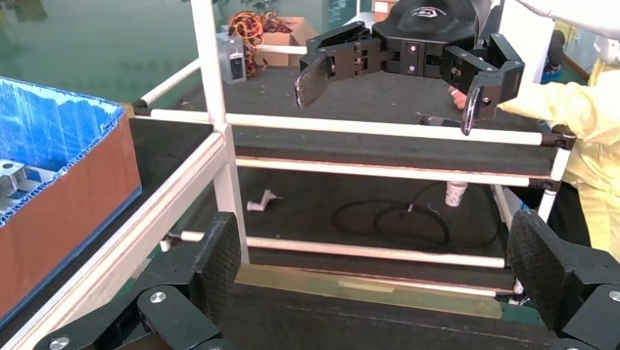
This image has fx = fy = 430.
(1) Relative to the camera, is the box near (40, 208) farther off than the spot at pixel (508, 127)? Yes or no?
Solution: no
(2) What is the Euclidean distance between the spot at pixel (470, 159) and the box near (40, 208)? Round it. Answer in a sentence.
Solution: The actual distance between the spot at pixel (470, 159) and the box near (40, 208) is close to 95 centimeters.
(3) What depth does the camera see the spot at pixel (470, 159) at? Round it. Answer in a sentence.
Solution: The picture puts the spot at pixel (470, 159) at a depth of 105 centimeters.
